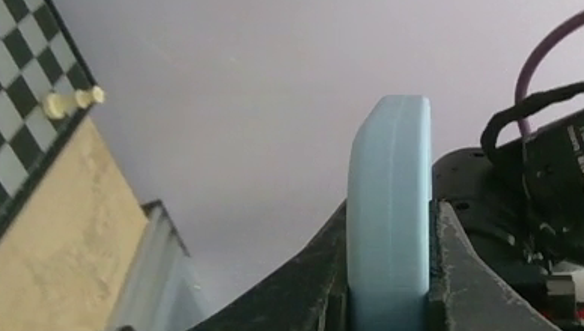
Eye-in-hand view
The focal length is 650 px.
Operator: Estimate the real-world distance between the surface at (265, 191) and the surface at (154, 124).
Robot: roughly 17.1cm
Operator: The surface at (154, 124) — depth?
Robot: roughly 86.9cm
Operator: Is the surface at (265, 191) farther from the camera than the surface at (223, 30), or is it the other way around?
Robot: the surface at (265, 191)
